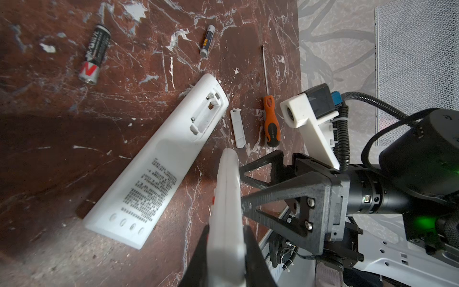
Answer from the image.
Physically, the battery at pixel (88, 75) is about four centimetres in length.
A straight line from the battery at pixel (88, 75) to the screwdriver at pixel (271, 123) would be twenty-nine centimetres long.
